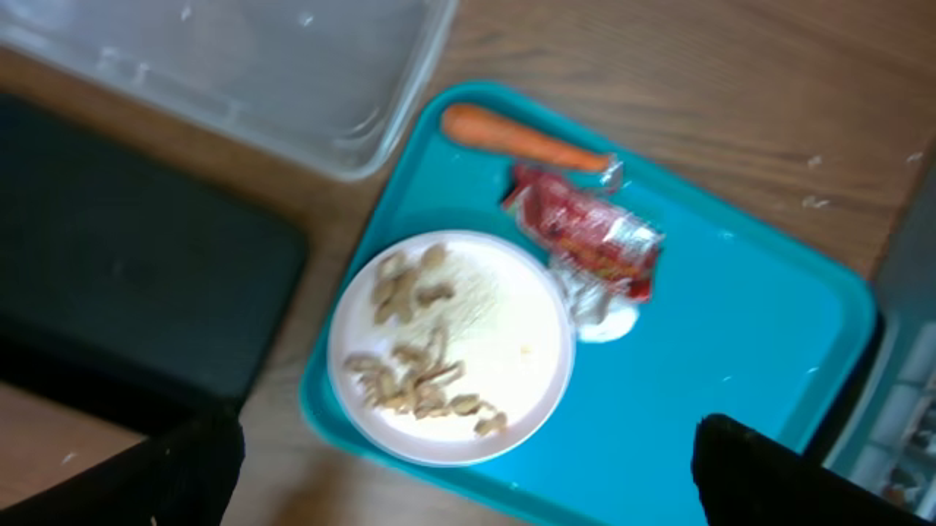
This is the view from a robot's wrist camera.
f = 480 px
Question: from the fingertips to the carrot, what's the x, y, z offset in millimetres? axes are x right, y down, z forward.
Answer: (11, -128, 242)

